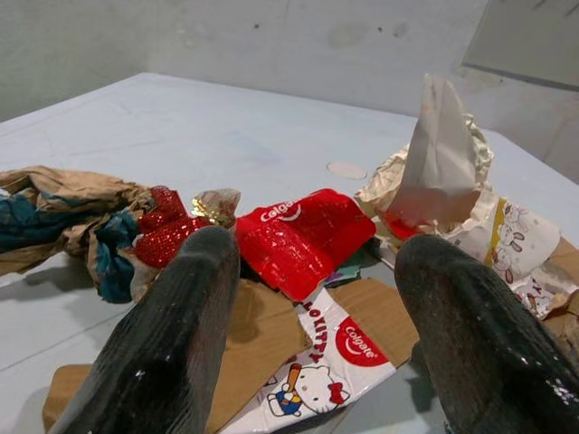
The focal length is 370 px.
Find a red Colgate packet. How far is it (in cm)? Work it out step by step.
Position in the image: (292, 241)
Opposite edges: (275, 205), (335, 268)
Apparent size = sqrt((335 - 275)^2 + (268 - 205)^2) = 87 px
Physical size ≈ 5.9 cm
Depth = focal length * physical size / apparent size = 370 * 5.9 / 87 = 25.1 cm
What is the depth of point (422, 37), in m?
0.792
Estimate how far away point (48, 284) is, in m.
0.200
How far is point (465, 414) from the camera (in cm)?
7.1
